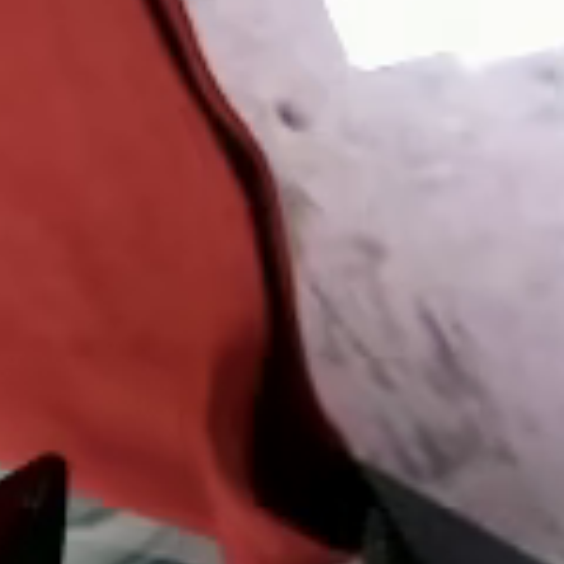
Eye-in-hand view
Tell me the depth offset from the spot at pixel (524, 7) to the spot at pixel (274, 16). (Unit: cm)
Roughly 2.0 centimetres farther from the camera.
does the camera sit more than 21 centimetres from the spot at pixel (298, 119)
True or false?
False
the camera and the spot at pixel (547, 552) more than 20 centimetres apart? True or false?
False
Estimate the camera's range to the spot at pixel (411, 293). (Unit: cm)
14.3 centimetres or so.
